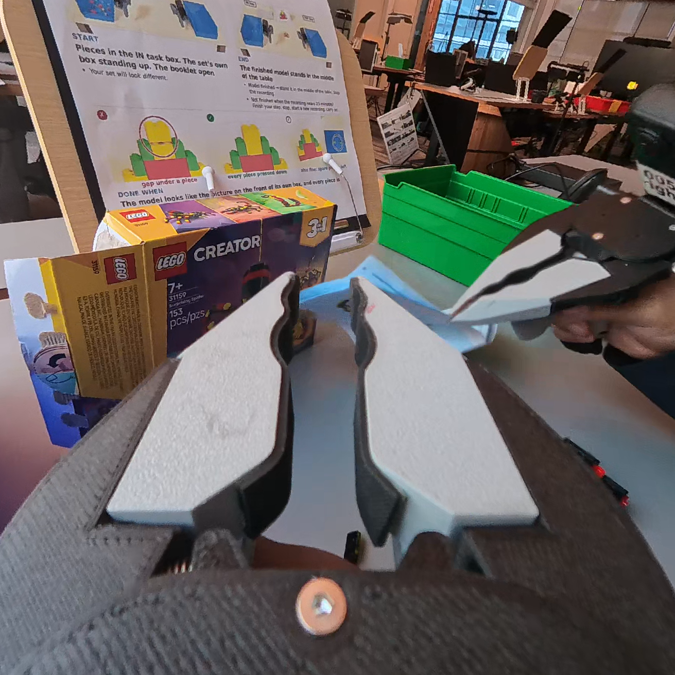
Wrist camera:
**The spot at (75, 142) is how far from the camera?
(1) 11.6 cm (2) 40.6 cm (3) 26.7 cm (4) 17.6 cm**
(3)

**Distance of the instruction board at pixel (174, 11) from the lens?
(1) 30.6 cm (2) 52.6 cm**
(1)

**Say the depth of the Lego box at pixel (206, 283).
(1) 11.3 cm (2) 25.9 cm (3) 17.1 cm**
(2)

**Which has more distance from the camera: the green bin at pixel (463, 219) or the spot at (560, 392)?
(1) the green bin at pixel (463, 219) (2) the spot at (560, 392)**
(1)

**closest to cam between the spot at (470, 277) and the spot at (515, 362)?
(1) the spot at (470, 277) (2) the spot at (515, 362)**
(2)

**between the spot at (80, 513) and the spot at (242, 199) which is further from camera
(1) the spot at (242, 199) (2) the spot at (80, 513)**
(1)

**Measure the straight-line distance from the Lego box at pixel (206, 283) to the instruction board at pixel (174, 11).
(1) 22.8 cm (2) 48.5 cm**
(1)

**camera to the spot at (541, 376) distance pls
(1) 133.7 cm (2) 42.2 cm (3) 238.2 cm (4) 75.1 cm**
(2)

